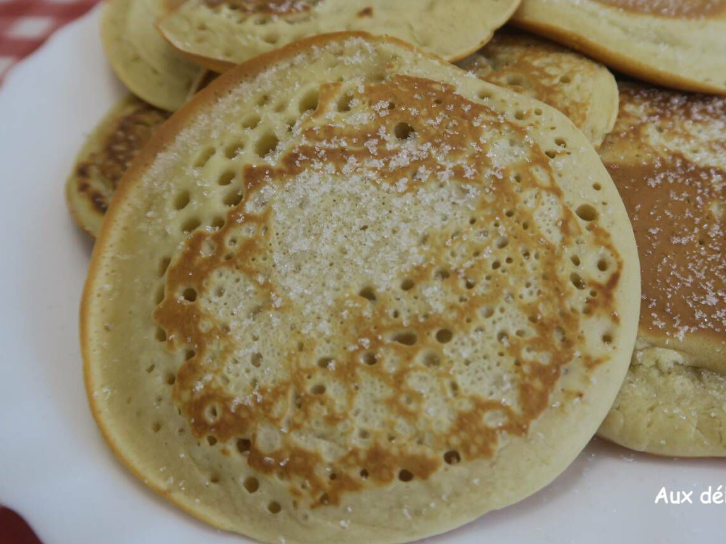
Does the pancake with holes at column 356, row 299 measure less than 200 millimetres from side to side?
Yes.
